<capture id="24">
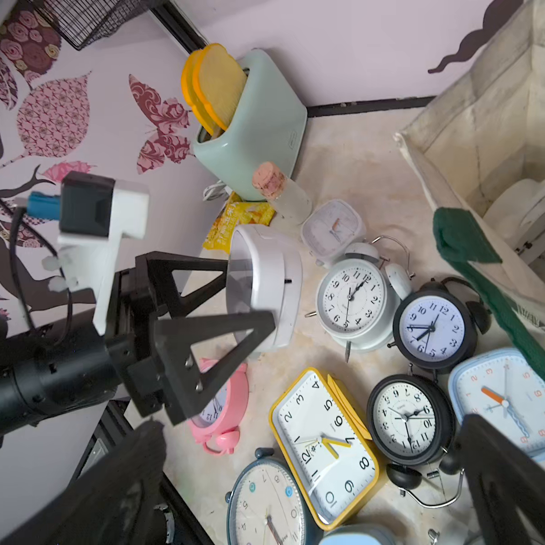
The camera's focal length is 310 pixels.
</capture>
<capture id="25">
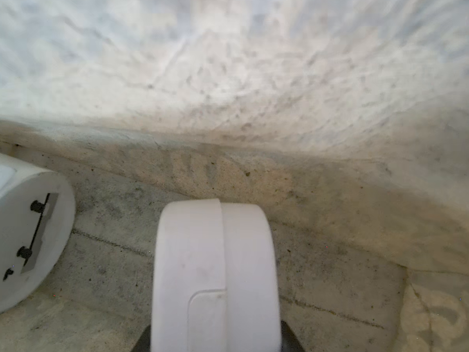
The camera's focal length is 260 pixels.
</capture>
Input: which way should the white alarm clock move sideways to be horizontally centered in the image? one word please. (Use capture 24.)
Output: left
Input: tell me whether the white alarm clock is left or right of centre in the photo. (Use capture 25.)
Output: left
